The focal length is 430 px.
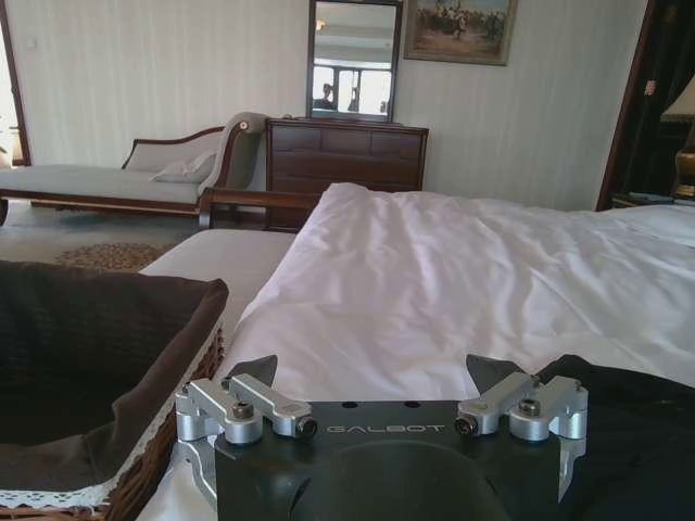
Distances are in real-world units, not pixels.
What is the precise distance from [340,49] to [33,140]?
2.54m

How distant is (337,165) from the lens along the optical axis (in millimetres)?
3000

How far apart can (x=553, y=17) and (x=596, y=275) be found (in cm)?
313.3

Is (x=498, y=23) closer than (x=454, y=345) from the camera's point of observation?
No

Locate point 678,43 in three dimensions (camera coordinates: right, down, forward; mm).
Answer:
(2269, -1541, 2940)

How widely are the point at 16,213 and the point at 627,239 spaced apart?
395.3 cm

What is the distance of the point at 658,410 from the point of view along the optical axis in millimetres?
389

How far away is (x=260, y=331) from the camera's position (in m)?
0.45

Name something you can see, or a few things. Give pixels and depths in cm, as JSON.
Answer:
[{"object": "shirt", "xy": [641, 435], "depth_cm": 35.4}]

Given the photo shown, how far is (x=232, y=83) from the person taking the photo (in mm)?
3265

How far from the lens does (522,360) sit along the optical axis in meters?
0.49

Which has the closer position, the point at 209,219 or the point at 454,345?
the point at 454,345

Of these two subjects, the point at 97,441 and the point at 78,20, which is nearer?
the point at 97,441

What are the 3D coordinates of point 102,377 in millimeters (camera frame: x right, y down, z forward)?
(-325, 145, 559)

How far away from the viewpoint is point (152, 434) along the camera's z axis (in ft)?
1.08

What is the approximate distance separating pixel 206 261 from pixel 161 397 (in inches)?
38.16

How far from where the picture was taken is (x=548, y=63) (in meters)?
3.20

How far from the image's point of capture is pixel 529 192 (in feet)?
11.45
